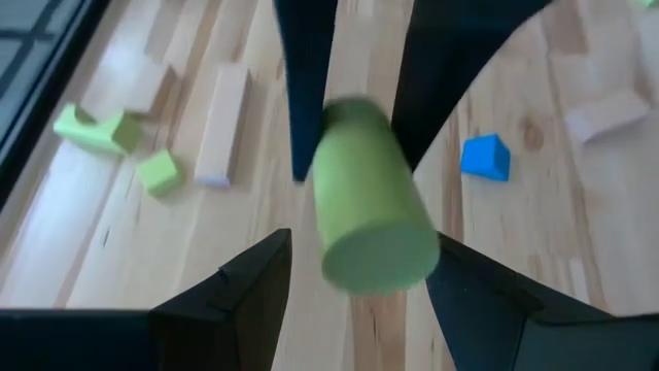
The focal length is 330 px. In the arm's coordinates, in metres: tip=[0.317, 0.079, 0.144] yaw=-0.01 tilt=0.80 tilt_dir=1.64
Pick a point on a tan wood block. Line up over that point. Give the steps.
Tan wood block: pixel (216, 161)
Going straight down, the gripper lands at: (362, 304)
Offset right in the picture ≈ -0.127 m
Offset up in the picture ≈ 0.123 m
Picture right, in the arm's axes = (cos(yaw), sin(yaw)) = (cos(-0.01), sin(-0.01)) = (1.000, -0.010)
Picture up, in the arm's axes = (-sin(yaw), cos(yaw)) = (0.010, 1.000)
Move = offset right · picture right + offset up · picture up = -0.127 · (1.000, -0.010) + 0.123 · (0.010, 1.000) = (-0.126, 0.124) m
New position = tip + move = (0.317, 0.079) + (-0.126, 0.124) = (0.191, 0.203) m
Distance to move = √((-0.126)² + 0.124²) = 0.177 m
Lined up to begin with (within 0.02 m)? 0.177 ≥ 0.02, so no
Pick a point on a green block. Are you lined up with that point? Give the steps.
Green block: pixel (161, 175)
Going straight down, the gripper lands at: (362, 304)
Offset right in the picture ≈ -0.171 m
Offset up in the picture ≈ 0.105 m
Picture right, in the arm's axes = (cos(yaw), sin(yaw)) = (cos(-0.01), sin(-0.01)) = (1.000, -0.010)
Picture up, in the arm's axes = (-sin(yaw), cos(yaw)) = (0.010, 1.000)
Move = offset right · picture right + offset up · picture up = -0.171 · (1.000, -0.010) + 0.105 · (0.010, 1.000) = (-0.170, 0.107) m
New position = tip + move = (0.317, 0.079) + (-0.170, 0.107) = (0.147, 0.186) m
Distance to move = √((-0.170)² + 0.107²) = 0.201 m
Lined up (within 0.02 m)? 0.201 ≥ 0.02, so no
